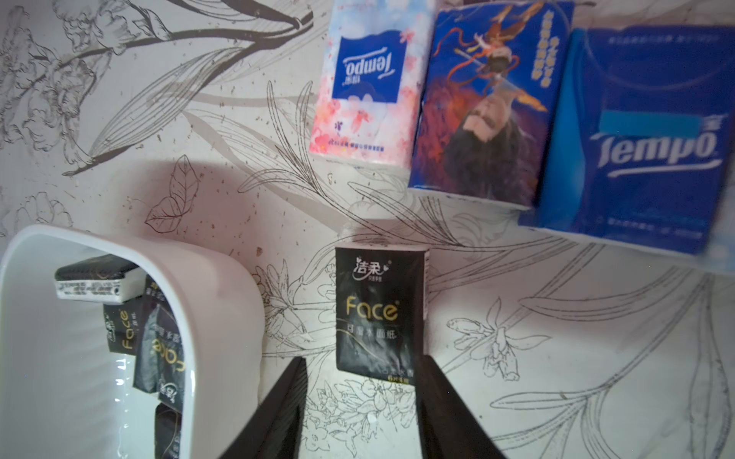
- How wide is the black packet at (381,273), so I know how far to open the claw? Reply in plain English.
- About 4.5 cm across.
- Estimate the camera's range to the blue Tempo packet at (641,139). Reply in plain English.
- Close to 9.1 cm.
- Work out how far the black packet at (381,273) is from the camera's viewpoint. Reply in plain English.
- Somewhere near 12.6 cm.
